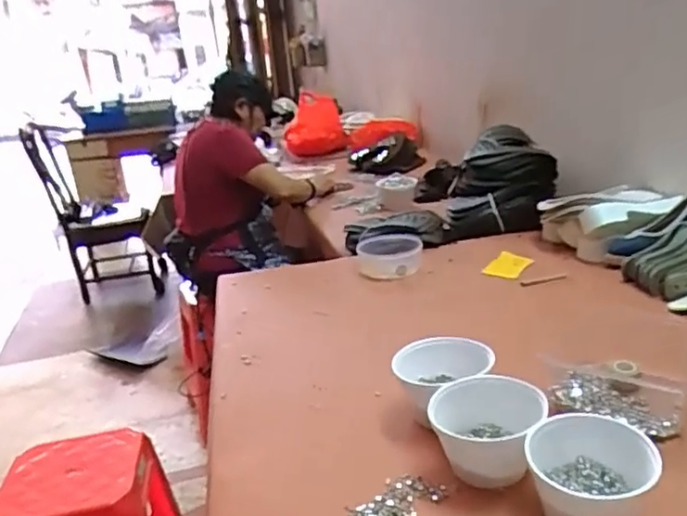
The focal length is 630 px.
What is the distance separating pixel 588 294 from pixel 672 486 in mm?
442

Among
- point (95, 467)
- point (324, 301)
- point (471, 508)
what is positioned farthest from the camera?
point (95, 467)

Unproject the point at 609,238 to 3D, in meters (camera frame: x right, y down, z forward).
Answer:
(0.521, -0.039, 1.198)

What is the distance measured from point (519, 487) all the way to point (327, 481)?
0.721 ft

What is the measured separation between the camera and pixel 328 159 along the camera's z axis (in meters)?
2.538

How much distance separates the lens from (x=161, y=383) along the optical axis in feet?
8.633

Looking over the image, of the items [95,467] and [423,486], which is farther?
[95,467]

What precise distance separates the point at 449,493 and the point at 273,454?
0.234 m

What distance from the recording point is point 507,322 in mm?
1082

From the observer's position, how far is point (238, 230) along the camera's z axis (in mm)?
2122

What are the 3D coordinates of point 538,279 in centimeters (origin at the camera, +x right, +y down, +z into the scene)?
(37.6, 4.2, 119.2)

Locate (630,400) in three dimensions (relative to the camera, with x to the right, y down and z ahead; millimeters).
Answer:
(375, 186, 797)

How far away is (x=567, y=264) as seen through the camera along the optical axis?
1240 millimetres

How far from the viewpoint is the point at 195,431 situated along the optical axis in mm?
2329

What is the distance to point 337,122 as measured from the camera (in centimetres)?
261.5

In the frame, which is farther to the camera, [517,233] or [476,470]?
[517,233]

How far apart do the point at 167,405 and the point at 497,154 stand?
1.689m

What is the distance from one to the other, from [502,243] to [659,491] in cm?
80.0

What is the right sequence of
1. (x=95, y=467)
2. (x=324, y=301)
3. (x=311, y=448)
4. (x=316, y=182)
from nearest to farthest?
(x=311, y=448)
(x=324, y=301)
(x=95, y=467)
(x=316, y=182)

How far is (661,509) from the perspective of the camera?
63.3cm

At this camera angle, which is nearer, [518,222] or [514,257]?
[514,257]

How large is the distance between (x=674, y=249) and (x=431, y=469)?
69.3 centimetres

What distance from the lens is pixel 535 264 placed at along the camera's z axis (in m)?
1.251
